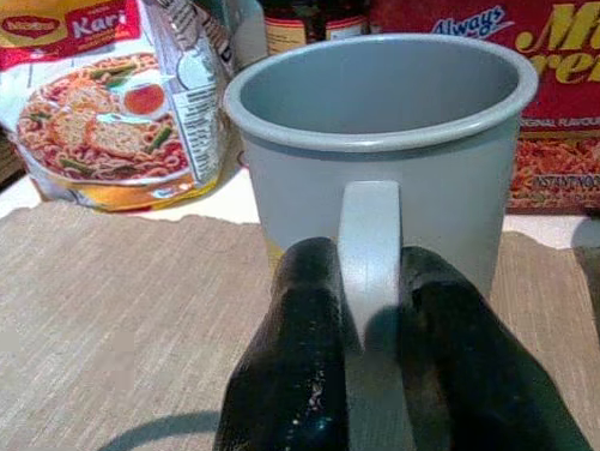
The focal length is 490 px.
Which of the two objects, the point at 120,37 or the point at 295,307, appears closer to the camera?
the point at 295,307

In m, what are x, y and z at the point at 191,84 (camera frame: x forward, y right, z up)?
(0.218, -0.048, 0.062)

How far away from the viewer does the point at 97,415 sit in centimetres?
14.6

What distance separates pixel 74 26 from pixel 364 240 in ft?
0.603

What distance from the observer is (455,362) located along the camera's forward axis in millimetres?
63

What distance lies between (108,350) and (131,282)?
0.035m

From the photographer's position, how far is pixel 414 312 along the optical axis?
0.077 metres

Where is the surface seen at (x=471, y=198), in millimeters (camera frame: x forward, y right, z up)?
(124, 45, 7)

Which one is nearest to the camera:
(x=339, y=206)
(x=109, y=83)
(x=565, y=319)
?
(x=339, y=206)

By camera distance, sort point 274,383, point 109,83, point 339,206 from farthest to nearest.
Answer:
point 109,83 > point 339,206 > point 274,383

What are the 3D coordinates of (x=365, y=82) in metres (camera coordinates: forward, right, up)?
(0.183, 0.025, 0.054)

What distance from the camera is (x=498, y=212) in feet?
0.482

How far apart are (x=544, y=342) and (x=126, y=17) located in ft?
0.688

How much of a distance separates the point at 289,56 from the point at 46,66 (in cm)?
11.5

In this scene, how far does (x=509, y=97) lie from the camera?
12.0 centimetres

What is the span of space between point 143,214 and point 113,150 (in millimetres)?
33

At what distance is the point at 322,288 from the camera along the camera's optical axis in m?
0.077

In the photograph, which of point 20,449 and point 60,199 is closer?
point 20,449

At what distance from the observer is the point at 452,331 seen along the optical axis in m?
0.067

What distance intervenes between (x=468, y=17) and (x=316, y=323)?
0.462ft

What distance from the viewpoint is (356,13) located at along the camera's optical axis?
0.745 feet

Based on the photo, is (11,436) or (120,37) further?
(120,37)

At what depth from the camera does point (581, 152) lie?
17.9 cm
